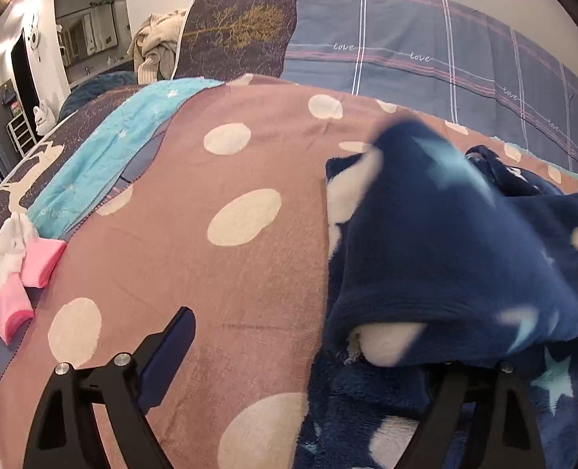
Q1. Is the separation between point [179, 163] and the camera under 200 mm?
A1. no

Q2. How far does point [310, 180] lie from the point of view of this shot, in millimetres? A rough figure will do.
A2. about 228 mm

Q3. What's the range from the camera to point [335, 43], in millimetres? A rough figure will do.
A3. about 605 mm

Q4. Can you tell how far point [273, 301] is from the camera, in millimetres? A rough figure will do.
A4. about 140 mm

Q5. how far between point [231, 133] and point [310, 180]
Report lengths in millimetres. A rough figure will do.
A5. about 187 mm

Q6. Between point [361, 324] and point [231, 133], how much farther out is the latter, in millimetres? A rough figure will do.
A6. about 263 mm

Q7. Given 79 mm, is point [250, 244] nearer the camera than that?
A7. no

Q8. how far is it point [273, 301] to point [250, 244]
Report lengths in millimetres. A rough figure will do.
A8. about 55 mm

